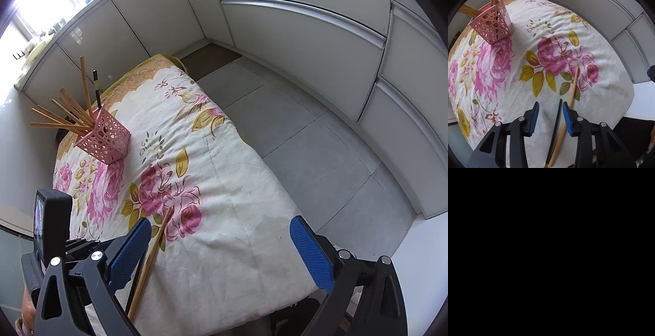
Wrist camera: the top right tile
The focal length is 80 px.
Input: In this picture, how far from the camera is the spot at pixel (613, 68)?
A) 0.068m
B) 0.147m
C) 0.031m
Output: B)
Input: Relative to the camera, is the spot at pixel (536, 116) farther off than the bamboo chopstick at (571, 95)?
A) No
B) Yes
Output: A)
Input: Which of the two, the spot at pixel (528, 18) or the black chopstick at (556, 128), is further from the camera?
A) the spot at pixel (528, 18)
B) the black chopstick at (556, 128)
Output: A)
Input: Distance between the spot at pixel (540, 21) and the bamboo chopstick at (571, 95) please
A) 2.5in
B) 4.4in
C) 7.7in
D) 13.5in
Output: C)
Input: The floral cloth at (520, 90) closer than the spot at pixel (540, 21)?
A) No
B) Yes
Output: B)
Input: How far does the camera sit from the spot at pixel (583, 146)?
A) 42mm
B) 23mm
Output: A)
